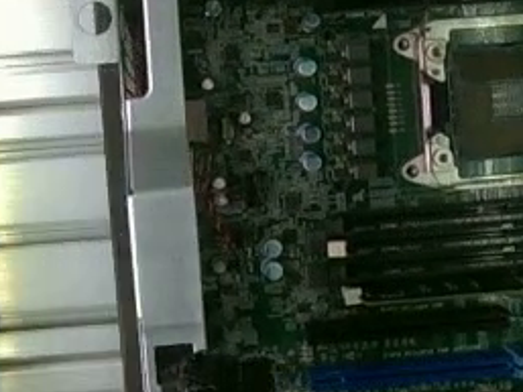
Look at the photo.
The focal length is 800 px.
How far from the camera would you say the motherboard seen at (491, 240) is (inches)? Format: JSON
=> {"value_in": 14.4}
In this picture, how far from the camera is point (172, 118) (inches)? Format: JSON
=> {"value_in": 8.5}
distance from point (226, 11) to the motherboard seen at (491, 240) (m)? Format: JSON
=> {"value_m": 0.154}
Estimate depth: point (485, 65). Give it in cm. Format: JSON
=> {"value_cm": 36.0}
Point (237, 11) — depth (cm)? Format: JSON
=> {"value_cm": 34.6}
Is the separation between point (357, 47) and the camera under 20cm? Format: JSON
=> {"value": false}
